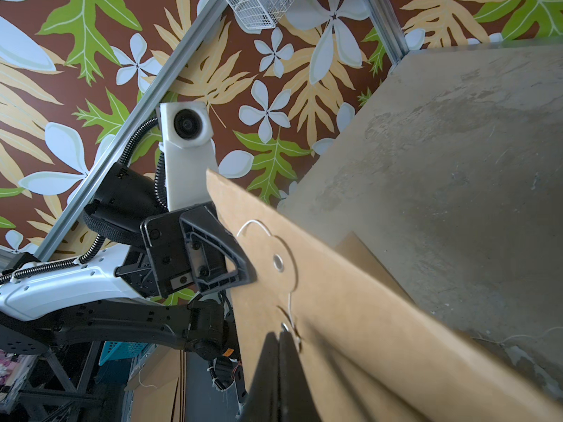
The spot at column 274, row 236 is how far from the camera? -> 105 millimeters.
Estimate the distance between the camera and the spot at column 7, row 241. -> It's 546 millimeters away.
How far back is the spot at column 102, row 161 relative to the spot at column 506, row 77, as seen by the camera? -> Around 103 millimeters deeper.
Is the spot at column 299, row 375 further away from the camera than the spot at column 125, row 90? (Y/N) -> N
